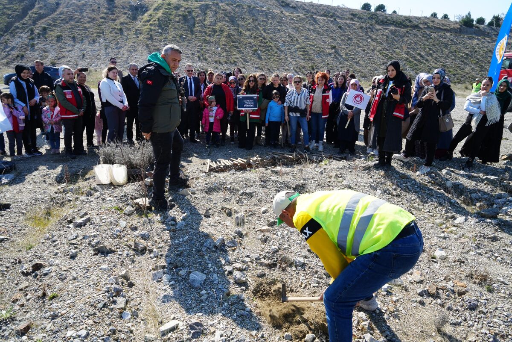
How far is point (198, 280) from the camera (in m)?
3.539
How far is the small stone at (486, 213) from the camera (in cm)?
521.3
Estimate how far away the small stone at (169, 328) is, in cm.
291.8
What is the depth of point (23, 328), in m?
2.816
